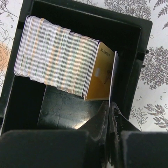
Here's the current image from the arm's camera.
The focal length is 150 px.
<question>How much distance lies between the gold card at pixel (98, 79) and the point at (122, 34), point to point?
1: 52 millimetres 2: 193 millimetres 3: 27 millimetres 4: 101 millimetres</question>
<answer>1: 52 millimetres</answer>
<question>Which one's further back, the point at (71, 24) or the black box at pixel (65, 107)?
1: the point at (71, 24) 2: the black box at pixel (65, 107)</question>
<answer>2: the black box at pixel (65, 107)</answer>
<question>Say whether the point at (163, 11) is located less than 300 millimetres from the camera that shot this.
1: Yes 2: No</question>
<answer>1: Yes</answer>
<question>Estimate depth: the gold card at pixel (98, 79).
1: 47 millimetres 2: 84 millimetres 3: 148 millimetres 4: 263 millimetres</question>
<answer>3: 148 millimetres</answer>
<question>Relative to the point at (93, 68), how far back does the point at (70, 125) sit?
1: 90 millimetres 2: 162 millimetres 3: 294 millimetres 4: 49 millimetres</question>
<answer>1: 90 millimetres</answer>
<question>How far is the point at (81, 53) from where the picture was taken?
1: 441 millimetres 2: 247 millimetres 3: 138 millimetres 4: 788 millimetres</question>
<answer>3: 138 millimetres</answer>
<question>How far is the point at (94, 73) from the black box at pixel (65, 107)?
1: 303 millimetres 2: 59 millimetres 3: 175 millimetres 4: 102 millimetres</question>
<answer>4: 102 millimetres</answer>
